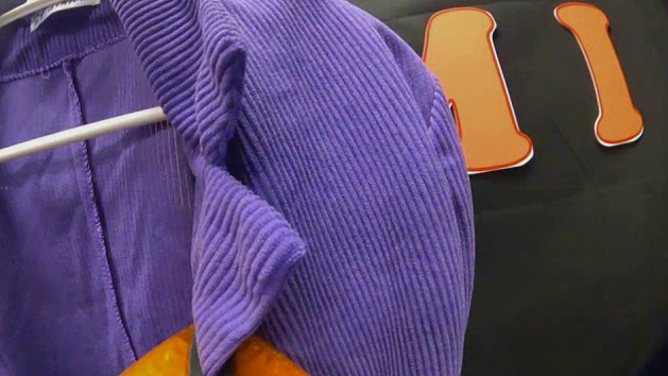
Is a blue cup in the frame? No
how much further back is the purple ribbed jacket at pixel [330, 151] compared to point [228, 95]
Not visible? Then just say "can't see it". 34 mm, approximately.
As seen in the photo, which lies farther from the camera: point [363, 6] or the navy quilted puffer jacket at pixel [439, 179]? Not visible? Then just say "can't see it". can't see it
